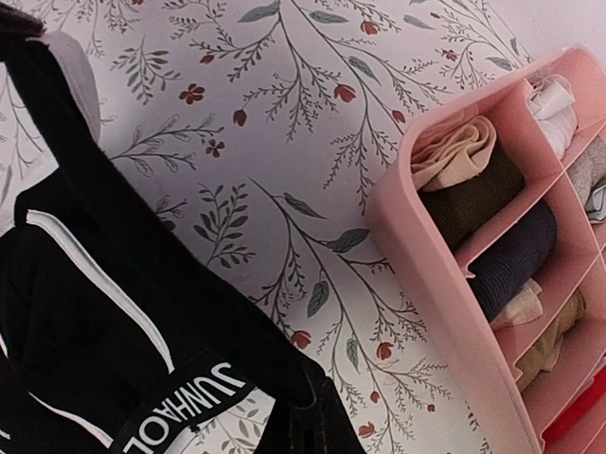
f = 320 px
Input: Give the depth of point x=561, y=355 relative to the camera. I need it in centimetres.
Output: 16.2cm
Input: Point x=413, y=236 is how far from the camera, in centimetres?
Output: 13.0cm
Input: Distance of point x=35, y=260 from the lens, in centimetres?
Output: 15.4cm
Input: What's the spatial distance between point x=418, y=362 and point x=300, y=428, in centimetres?
Output: 14.8cm
